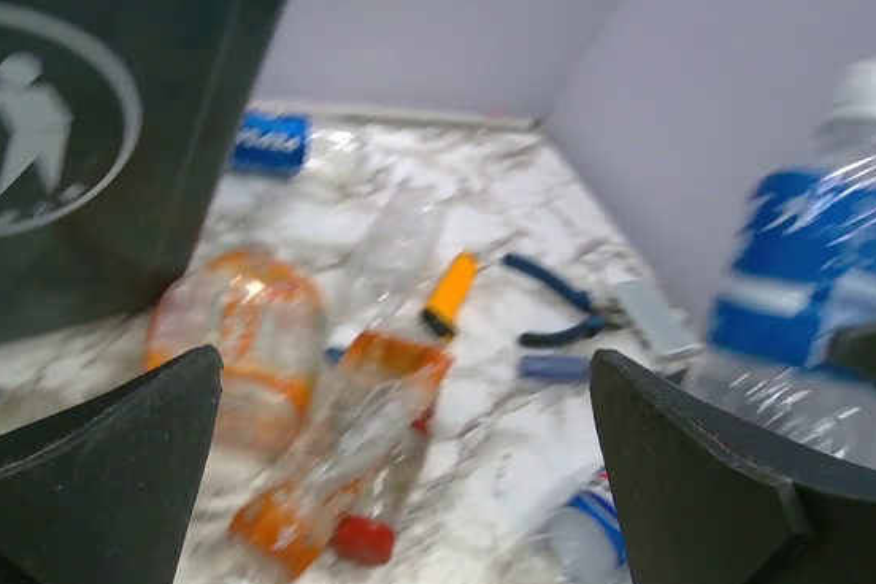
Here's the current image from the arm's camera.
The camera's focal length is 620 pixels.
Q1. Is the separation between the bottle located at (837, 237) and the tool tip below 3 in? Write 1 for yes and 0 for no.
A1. 0

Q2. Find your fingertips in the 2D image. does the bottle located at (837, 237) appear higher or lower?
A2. higher

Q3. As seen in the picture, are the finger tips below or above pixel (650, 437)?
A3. above

